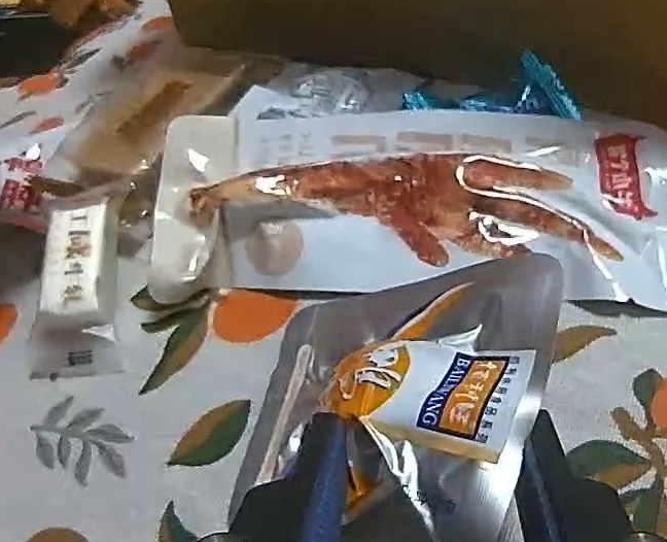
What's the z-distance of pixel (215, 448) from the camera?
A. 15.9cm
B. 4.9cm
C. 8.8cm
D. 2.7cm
A
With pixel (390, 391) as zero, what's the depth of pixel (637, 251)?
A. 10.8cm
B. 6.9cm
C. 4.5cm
C
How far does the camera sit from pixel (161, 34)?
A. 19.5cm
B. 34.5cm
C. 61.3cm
B
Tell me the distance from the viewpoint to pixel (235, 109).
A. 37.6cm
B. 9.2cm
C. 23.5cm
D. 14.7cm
C
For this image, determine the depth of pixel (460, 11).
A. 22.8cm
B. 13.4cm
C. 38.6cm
A
